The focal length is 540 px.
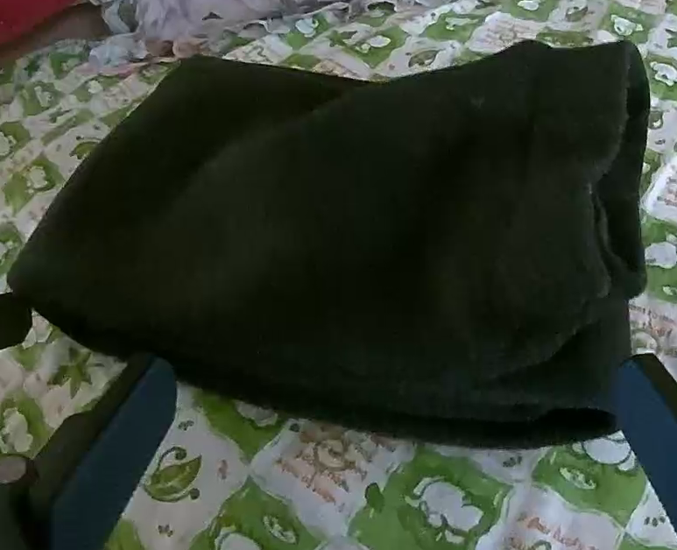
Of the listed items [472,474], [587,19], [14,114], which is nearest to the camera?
[472,474]

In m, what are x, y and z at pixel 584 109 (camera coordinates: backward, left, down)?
(-0.134, -0.069, -0.045)

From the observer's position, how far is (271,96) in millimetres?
232

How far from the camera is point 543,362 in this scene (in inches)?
5.61

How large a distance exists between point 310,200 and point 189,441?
104mm

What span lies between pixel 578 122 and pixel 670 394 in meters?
0.081

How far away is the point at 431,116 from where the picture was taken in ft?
0.530

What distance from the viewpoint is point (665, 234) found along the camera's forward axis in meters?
0.213

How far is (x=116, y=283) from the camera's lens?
199mm

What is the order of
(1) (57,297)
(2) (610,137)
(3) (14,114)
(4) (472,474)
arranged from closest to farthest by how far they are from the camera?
(2) (610,137) < (4) (472,474) < (1) (57,297) < (3) (14,114)

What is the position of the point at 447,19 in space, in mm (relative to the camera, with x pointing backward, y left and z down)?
(-367, -80, -191)

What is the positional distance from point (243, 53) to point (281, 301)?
28.4 centimetres

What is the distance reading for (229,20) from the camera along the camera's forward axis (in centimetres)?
40.7

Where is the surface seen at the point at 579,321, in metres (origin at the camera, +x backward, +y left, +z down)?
(-0.129, -0.062, 0.013)

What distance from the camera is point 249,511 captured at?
173 mm

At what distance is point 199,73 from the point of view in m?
0.259

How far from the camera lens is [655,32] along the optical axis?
0.298 metres

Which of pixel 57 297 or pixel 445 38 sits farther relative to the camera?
pixel 445 38

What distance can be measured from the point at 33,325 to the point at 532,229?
0.794ft

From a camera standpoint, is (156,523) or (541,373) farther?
(156,523)

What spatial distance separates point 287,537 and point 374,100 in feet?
0.491

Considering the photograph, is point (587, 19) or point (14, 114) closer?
point (587, 19)

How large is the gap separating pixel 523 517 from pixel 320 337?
0.290ft
